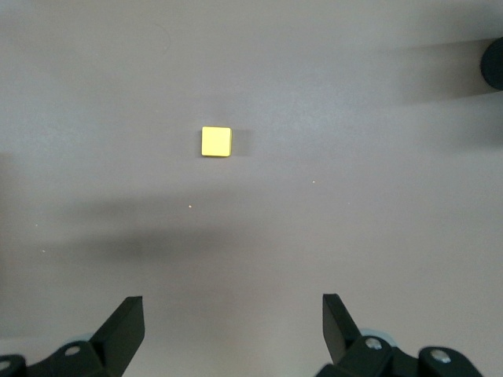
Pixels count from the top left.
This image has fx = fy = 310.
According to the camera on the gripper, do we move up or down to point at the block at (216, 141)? up
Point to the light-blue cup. not in view
